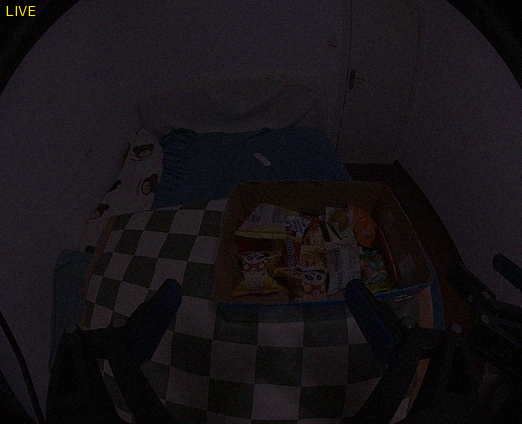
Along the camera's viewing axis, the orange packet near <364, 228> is 0.381 metres out.
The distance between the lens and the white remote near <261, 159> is 1.232 metres.
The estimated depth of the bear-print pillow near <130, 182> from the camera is 1.034 metres.
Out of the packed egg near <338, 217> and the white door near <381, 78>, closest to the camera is the packed egg.
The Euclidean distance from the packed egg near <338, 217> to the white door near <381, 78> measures 1.764 metres.
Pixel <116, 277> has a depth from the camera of 0.368 metres.
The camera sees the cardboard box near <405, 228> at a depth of 0.313 metres.
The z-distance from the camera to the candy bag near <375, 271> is 0.322 metres.
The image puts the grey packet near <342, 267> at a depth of 0.311 metres.
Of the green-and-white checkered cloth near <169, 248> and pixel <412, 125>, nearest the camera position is the green-and-white checkered cloth near <169, 248>.
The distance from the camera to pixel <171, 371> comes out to 0.260 metres.
